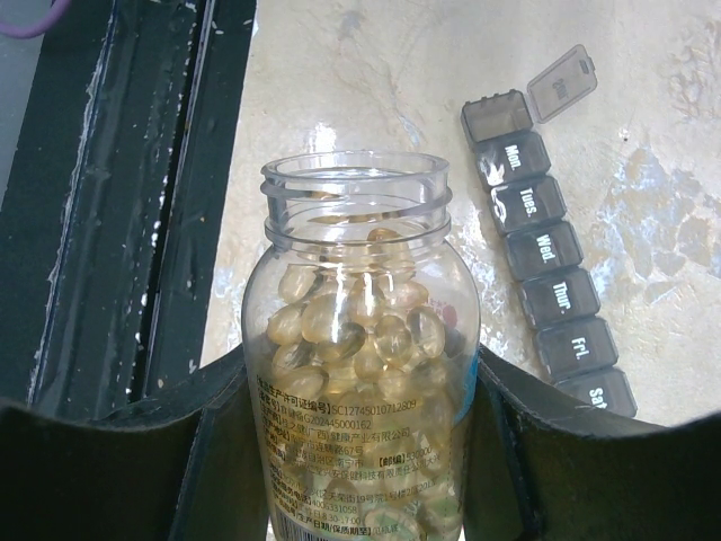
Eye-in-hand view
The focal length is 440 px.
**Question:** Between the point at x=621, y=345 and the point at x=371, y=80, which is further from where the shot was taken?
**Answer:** the point at x=371, y=80

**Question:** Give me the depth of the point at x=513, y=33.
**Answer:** roughly 29.6 cm

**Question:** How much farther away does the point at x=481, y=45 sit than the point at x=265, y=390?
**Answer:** roughly 21.1 cm

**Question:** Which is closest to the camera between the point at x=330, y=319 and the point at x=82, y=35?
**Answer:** the point at x=330, y=319

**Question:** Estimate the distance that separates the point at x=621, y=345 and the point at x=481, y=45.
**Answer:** roughly 21.2 cm

